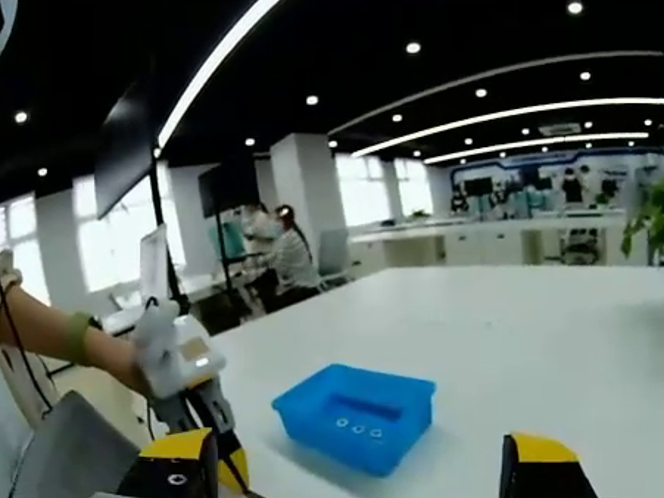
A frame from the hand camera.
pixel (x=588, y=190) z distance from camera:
3.552 m.
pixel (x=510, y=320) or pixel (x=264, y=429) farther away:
Pixel (x=510, y=320).
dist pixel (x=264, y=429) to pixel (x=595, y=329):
0.595 m.
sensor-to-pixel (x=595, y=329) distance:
0.408 m.
